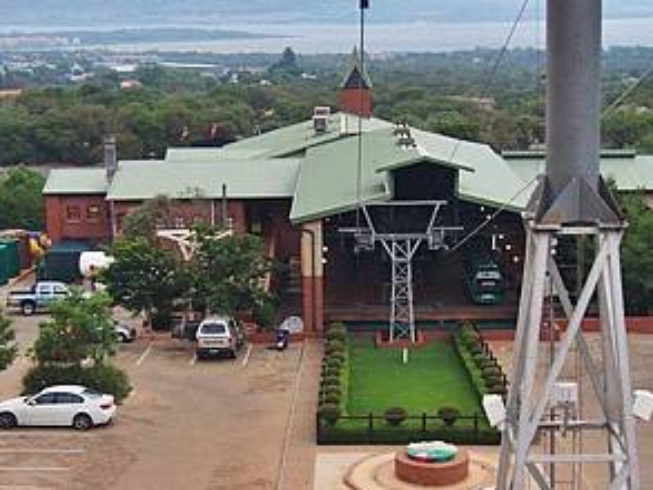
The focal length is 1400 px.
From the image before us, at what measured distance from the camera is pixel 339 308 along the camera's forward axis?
38278 mm

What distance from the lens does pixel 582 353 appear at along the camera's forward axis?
10.5 m

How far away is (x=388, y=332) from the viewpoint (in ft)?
119

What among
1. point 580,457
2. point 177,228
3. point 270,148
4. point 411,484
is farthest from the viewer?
point 270,148

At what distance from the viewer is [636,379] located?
3214cm

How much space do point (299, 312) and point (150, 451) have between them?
44.0 feet

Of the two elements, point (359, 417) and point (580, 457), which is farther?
point (359, 417)

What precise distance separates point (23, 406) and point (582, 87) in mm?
19066

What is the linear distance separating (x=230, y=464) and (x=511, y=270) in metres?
18.7

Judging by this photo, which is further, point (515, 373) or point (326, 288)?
point (326, 288)

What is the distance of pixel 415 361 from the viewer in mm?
33693

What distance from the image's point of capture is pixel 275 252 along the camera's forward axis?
4458 centimetres

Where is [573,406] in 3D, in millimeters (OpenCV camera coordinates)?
(2233, 1457, 12509)

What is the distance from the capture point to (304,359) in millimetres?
34017

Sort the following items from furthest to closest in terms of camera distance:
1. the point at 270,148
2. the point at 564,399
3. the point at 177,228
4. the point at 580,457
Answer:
the point at 270,148
the point at 177,228
the point at 564,399
the point at 580,457

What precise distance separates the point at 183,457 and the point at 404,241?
12705 mm

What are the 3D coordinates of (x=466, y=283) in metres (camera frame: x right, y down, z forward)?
(4.09, 1.14, 40.59)

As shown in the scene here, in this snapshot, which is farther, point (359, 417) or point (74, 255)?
point (74, 255)

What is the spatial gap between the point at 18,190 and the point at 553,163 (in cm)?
4766

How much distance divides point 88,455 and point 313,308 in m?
12.2

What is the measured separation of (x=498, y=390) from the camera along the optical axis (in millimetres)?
29956

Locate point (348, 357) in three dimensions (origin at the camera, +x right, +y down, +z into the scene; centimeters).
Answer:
(54, 275, 3402)

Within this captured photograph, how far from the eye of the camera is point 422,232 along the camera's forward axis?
38.0 m
